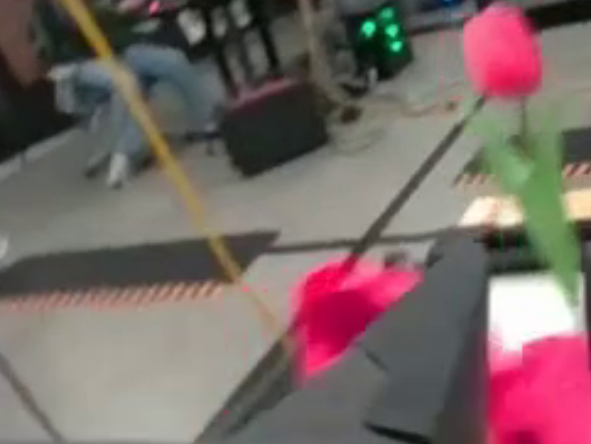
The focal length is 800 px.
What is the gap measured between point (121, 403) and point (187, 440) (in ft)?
1.33

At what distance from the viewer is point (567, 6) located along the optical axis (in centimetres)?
121.0

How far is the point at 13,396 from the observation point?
9.931 feet

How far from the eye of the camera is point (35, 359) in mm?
3244

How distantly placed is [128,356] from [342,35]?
9.991 feet

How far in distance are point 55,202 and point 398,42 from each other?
240.5cm

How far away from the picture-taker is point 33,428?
2778 millimetres

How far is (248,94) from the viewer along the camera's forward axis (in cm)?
442.2

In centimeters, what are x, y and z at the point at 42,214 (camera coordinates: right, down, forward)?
(-142.5, -5.9, 505.0)

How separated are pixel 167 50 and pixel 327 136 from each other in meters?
1.14

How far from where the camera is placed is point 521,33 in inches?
14.10

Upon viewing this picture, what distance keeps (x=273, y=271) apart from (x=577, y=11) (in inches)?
86.70

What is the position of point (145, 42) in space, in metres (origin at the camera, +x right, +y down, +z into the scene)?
(-0.871, -1.081, 4.987)

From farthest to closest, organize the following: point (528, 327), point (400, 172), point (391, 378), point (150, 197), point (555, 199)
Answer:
point (150, 197), point (400, 172), point (528, 327), point (555, 199), point (391, 378)

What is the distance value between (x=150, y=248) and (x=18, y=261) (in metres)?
0.83

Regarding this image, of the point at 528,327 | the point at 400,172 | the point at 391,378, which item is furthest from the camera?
the point at 400,172

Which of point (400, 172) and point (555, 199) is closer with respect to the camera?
point (555, 199)

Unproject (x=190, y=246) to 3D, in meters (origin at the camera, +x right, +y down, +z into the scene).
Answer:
(-0.450, 0.102, 3.785)

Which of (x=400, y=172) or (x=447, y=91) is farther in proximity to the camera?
(x=447, y=91)

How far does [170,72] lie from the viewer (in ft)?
16.25

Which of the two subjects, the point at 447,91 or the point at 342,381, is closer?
the point at 342,381

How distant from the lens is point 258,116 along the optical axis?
14.175 feet

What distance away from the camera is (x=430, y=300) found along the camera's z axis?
84 millimetres
